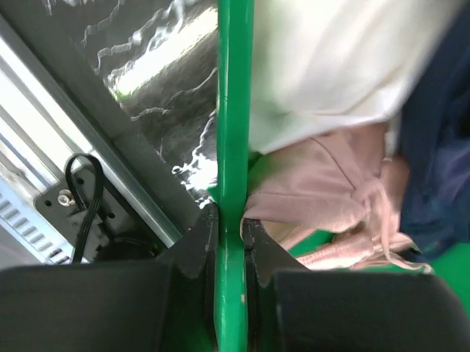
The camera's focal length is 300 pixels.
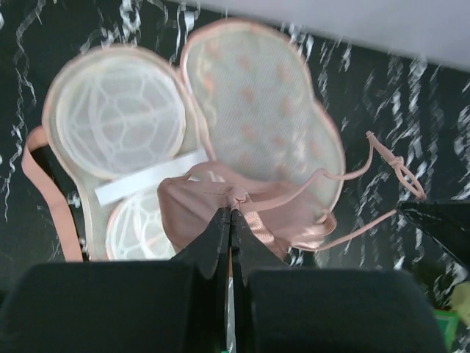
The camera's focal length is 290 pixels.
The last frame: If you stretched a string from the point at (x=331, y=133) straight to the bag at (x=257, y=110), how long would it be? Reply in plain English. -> ~0.117 m
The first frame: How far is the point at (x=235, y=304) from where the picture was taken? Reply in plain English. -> Close to 0.141 m.
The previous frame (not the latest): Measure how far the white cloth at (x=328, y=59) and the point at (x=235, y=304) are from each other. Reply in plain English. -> Estimated: 0.129 m.
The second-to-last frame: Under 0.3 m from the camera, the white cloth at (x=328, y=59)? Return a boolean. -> true
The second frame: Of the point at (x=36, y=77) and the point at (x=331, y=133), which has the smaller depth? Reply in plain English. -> The point at (x=36, y=77) is nearer.
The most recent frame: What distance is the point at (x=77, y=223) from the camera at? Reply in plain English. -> 0.353 m.
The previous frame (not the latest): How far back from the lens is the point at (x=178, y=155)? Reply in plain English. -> I'd estimate 0.257 m.
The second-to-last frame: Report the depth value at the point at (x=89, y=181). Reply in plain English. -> 0.253 m or so.
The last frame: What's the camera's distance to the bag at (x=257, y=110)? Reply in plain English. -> Looks like 0.406 m.
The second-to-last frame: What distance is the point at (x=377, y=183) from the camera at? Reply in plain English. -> Around 0.185 m.
